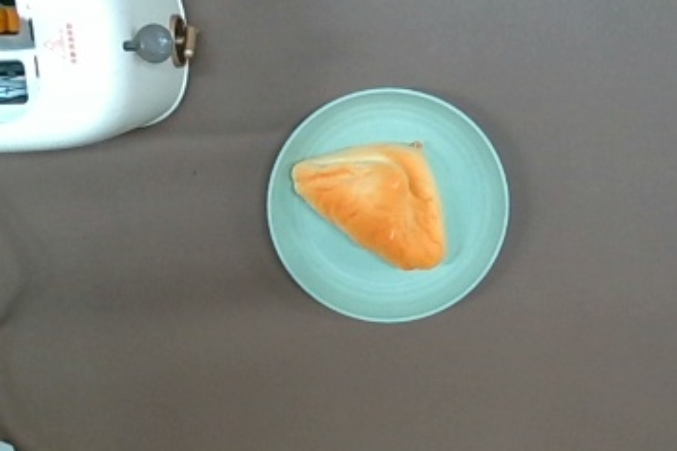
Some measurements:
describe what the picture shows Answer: A top-down view of a triangular golden-brown bread on a light green plate, with part of a white toaster at the upper left on a grey-brown surface.
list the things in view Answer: toaster, plate, piece of bread
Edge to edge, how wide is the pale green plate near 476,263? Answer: It's about 20.1 cm across.
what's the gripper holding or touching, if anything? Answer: nothing visible
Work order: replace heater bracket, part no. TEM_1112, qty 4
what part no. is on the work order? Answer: The part number is TEM_1112.
